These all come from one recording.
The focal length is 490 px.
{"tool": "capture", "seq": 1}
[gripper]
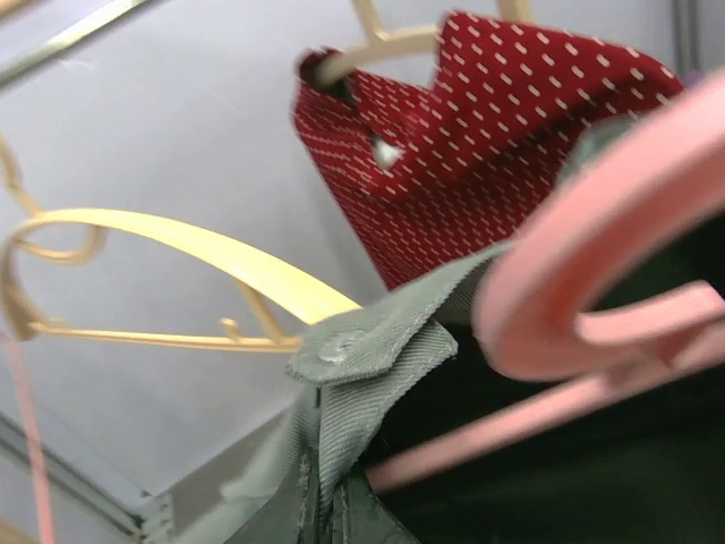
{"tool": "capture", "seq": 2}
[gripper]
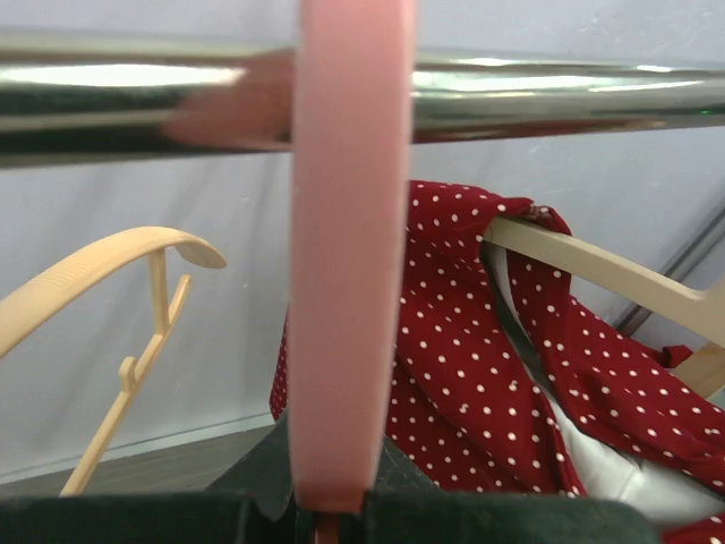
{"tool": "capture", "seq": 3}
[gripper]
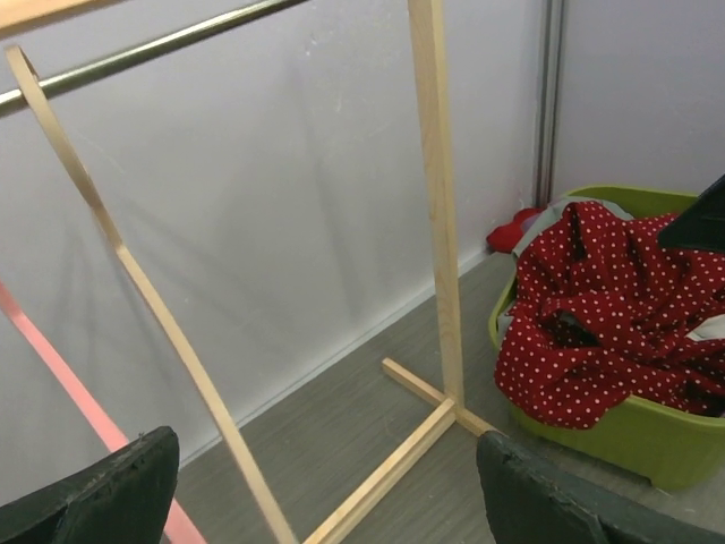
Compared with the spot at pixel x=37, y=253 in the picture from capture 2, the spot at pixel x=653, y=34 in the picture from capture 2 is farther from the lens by 0.108m.
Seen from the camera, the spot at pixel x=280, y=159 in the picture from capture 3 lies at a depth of 0.644m.
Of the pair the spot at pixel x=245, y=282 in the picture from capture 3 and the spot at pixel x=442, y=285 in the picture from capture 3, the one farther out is the spot at pixel x=245, y=282 in the picture from capture 3.
